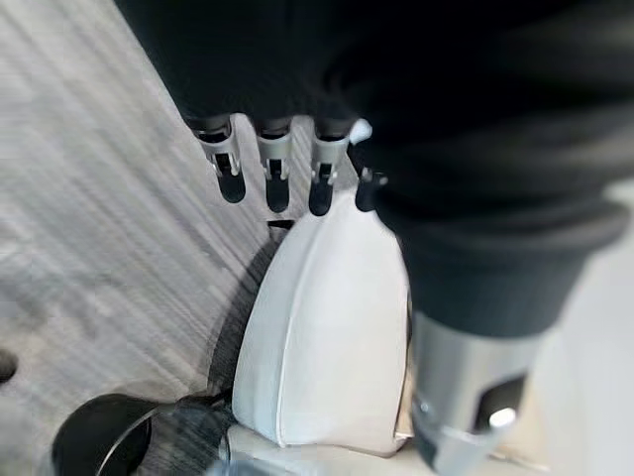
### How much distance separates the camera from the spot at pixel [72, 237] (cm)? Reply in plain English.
It's roughly 55.1 cm from the lens.

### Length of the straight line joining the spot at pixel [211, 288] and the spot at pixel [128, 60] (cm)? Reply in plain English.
Around 52.5 cm, point to point.

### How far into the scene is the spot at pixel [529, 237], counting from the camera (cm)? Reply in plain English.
Maybe 5.8 cm.

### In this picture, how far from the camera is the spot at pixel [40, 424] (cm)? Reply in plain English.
Estimated at 49.4 cm.

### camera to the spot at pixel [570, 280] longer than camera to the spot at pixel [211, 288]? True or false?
False.

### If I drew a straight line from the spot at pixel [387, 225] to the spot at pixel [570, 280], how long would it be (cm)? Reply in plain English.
Around 4.0 cm, point to point.

